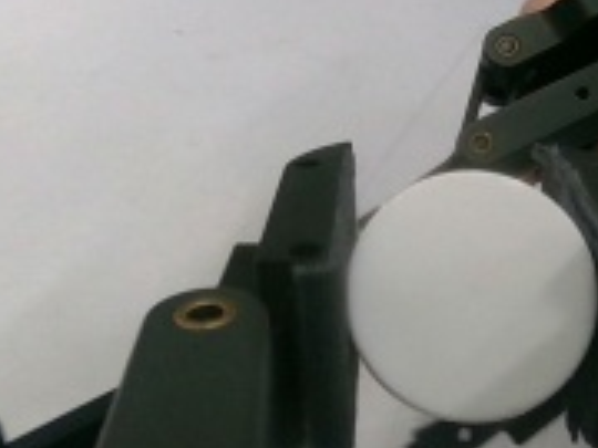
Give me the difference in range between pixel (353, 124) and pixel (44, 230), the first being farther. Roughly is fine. Depth difference is 7cm.
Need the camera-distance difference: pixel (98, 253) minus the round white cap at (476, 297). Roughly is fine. Looks like 14cm.
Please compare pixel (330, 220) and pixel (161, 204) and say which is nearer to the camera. Pixel (330, 220) is the nearer one.
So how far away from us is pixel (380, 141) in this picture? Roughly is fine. Somewhere near 30cm.
